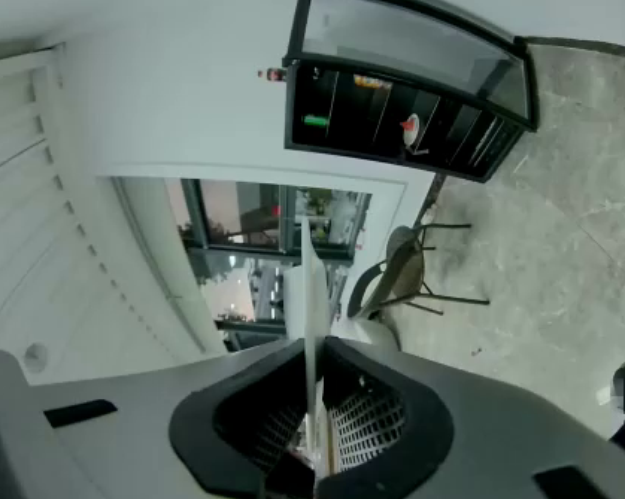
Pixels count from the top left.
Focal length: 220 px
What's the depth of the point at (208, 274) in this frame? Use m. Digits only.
2.4
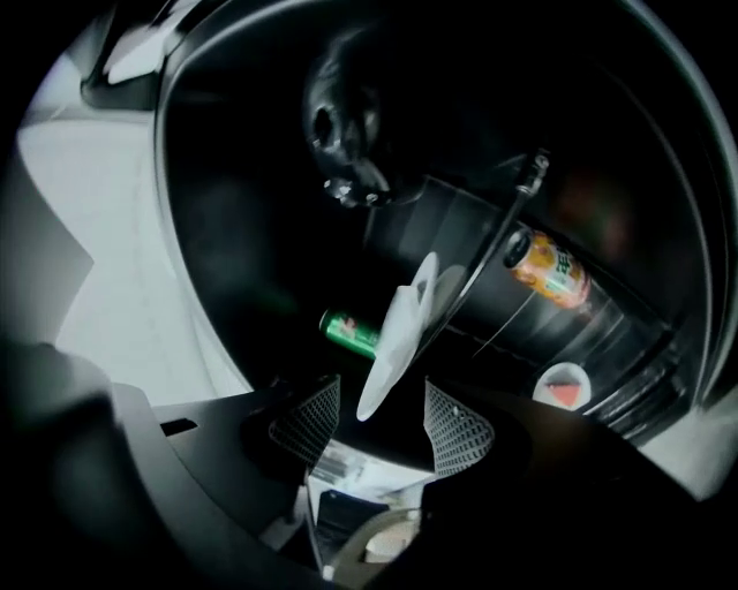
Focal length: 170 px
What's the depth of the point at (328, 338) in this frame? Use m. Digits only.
0.3
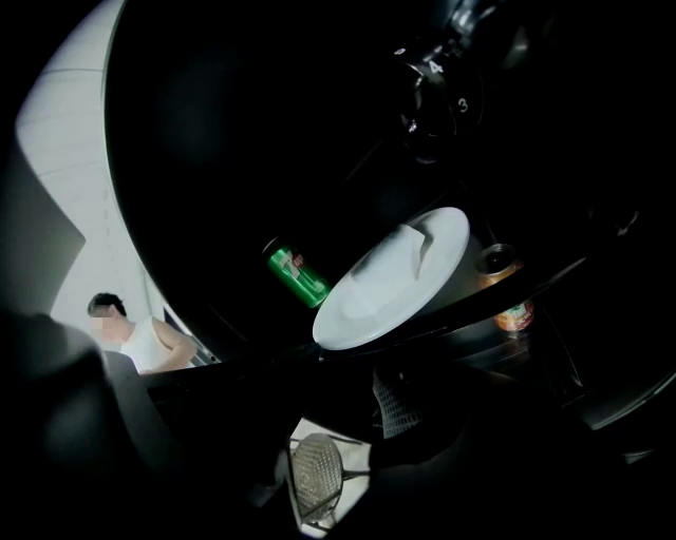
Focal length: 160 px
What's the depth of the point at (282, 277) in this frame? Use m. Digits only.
0.2
